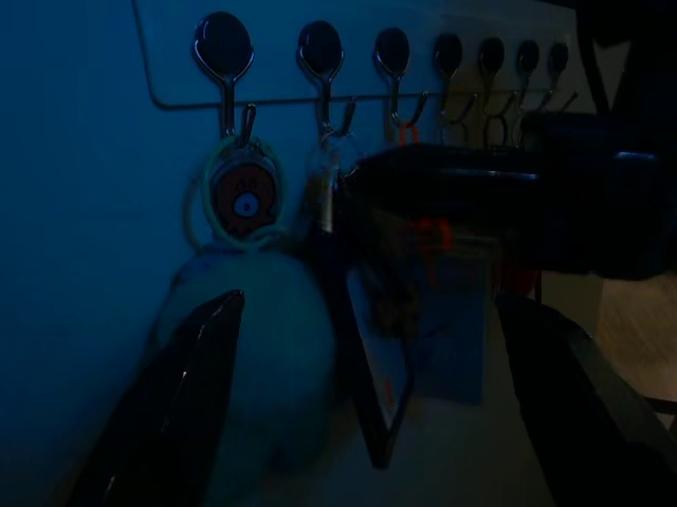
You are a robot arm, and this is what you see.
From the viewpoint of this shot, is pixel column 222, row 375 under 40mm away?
No.
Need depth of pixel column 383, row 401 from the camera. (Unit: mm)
Approx. 157mm.
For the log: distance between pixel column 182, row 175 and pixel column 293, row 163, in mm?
Approx. 38mm.
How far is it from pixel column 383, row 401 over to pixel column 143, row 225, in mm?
Approx. 102mm.
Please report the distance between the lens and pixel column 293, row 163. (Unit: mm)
Approx. 143mm.
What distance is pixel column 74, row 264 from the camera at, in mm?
Approx. 104mm.
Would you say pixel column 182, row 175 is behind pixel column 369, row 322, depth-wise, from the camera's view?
No.
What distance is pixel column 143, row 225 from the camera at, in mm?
Approx. 114mm.
